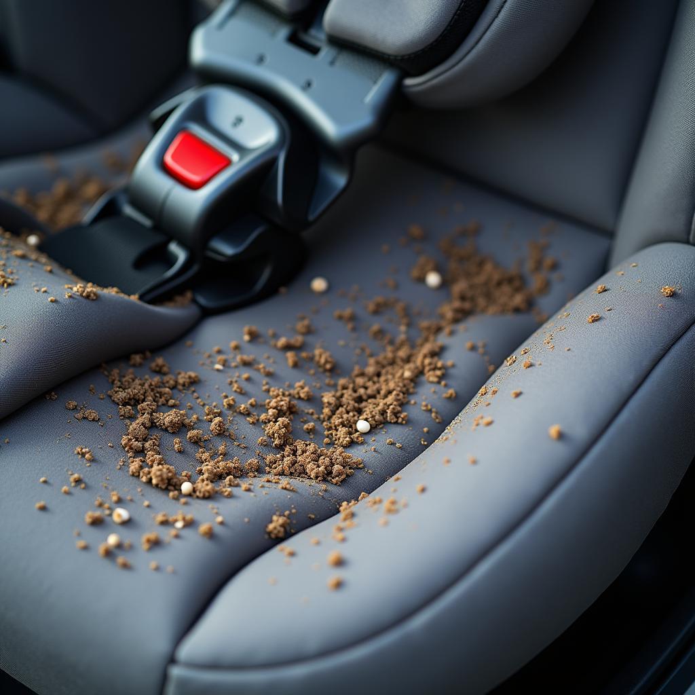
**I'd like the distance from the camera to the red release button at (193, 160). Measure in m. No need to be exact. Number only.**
0.46

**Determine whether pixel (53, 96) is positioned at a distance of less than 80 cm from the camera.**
yes

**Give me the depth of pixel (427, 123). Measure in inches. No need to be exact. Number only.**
20

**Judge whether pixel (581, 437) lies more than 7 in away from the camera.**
yes

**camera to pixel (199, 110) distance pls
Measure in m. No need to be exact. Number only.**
0.48

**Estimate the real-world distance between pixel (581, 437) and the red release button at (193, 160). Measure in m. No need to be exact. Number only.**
0.20

